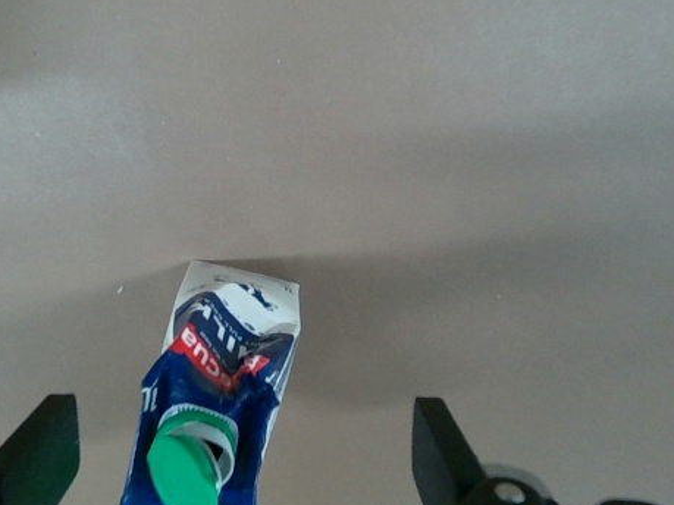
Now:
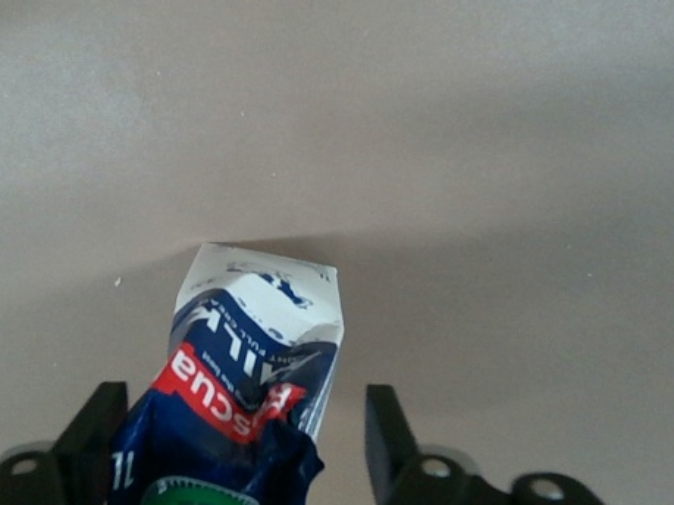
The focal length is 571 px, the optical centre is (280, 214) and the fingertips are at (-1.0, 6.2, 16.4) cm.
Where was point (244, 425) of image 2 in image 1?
[227, 380]
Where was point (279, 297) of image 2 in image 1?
[253, 301]
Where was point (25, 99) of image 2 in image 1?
[53, 138]
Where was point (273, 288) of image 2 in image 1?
[248, 294]
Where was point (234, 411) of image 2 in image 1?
[220, 371]
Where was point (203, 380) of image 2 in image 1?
[201, 349]
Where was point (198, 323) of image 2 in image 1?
[197, 313]
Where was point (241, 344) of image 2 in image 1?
[225, 330]
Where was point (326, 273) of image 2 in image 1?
[290, 287]
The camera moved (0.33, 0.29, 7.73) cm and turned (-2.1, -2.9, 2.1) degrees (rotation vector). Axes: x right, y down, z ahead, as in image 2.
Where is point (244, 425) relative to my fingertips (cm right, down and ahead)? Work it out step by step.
In image 1: (227, 380)
Lens distortion: small
Without the rotation = (227, 380) rotated by (2.1, 2.9, -2.1) degrees = (262, 358)
Shift in y = 358 − 425 = -67 px
Pixels from centre = 358 − 214 = 144 px
Depth = (focal length × move down − pixels from centre × move ahead) / shift = (571 × 0.29 − 144 × 7.73) / (-67) = (165.59 − 1113.12) / (-67) = -947.53 / (-67) = 14.1 cm
Right of the camera = (x − centre x) × depth / focal length = (244 − 280) × 14.1 / 571 = -0.9 cm
Down from the camera = (y − centre y) × depth / focal length = (425 − 214) × 14.1 / 571 = 5.2 cm
Offset = (right, down, depth) − fingertips = (-0.9, 5.2, 14.1) − (-1.0, 6.2, 16.4) = (0.1, -1.0, -2.3) cm
Between the fingers? maybe
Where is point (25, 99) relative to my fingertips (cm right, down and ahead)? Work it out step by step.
In image 1: (53, 138)
Lens distortion: small
Without the rotation = (53, 138) rotated by (2.1, 2.9, -2.1) degrees = (82, 126)
Shift in x = 82 − 25 = 57 px
Pixels from centre = 82 − 280 = -198 px
Depth = (focal length × move right − pixels from centre × move ahead) / shift = (571 × 0.33 − (-198) × 7.73) / 57 = (188.43 − (-1530.54)) / 57 = 1718.97 / 57 = 30.2 cm
Right of the camera ≈ -13.6 cm
Down from the camera ≈ -6.2 cm
Offset = (right, down, depth) − fingertips = (-13.6, -6.2, 30.2) − (-1.0, 6.2, 16.4) = (-12.6, -12.4, 13.8) cm
Between the fingers? no
